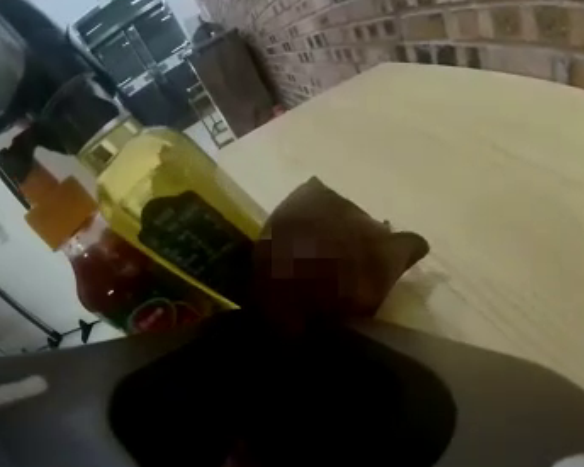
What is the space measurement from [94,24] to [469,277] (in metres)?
6.149

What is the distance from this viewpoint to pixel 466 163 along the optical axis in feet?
0.677

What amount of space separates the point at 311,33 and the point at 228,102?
3.793ft

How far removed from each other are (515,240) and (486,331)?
0.224 feet

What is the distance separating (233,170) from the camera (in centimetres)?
41.1

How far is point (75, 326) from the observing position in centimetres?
150.1

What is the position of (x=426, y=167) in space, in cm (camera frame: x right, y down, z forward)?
(13.2, -6.1, 22.8)

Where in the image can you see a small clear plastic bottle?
(170,197)

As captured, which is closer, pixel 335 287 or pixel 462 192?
pixel 335 287

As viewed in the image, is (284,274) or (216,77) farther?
(216,77)

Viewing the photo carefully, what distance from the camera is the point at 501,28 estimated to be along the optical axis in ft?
0.731

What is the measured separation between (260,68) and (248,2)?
2.659 feet

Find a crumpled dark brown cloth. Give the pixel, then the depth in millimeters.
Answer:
(331, 243), 102 millimeters

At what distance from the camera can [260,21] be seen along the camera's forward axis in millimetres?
1127

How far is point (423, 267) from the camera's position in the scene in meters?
0.167

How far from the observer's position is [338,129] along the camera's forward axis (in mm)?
358

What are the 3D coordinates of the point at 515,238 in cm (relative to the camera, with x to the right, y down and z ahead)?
(15.1, 1.0, 14.5)

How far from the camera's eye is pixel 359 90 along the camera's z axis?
43.8 cm
